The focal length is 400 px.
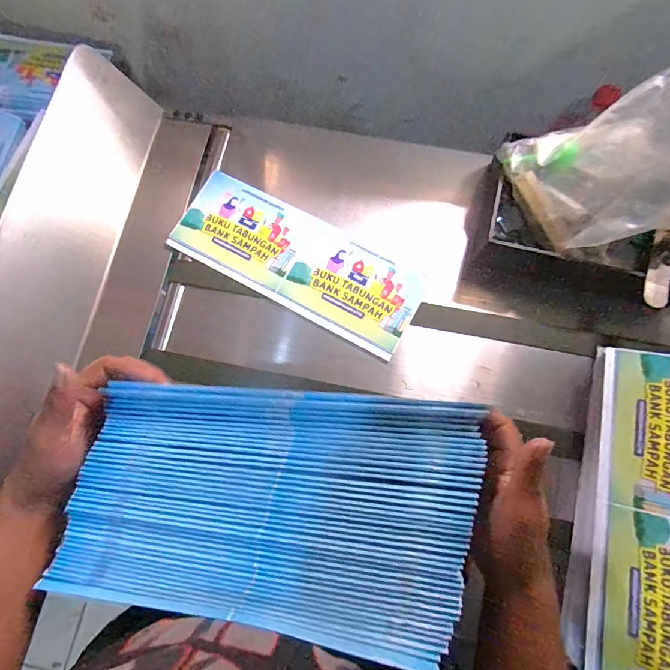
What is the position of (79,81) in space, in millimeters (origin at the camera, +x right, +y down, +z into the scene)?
(-301, -295, 467)

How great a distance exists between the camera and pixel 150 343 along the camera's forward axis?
46.2 centimetres

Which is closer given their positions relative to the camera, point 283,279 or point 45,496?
point 45,496

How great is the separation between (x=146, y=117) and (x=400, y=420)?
1.667 feet

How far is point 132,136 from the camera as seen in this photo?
51.8 centimetres

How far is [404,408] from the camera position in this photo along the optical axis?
33.1 cm

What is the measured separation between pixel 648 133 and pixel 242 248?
16.77 inches

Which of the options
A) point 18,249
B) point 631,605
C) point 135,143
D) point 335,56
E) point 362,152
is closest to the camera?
point 631,605

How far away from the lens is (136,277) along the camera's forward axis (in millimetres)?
498

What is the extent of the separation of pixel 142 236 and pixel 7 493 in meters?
0.334

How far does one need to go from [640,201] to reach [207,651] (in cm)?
53.9

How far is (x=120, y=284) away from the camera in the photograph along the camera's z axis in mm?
487

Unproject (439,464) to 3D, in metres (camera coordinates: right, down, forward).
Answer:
(0.082, 0.105, 0.325)

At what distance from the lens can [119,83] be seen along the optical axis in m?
0.504

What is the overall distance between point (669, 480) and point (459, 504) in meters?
0.219

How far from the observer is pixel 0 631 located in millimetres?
275

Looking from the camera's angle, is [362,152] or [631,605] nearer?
[631,605]

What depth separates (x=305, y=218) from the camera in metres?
0.504

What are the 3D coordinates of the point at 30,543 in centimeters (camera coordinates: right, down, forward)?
(-23.7, 16.2, 29.0)

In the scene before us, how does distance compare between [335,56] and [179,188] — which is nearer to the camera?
[179,188]

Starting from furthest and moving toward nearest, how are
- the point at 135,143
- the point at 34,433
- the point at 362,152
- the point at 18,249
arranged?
the point at 362,152 → the point at 135,143 → the point at 18,249 → the point at 34,433

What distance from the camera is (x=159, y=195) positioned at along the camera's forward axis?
533 mm

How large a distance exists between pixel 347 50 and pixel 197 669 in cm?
84.6
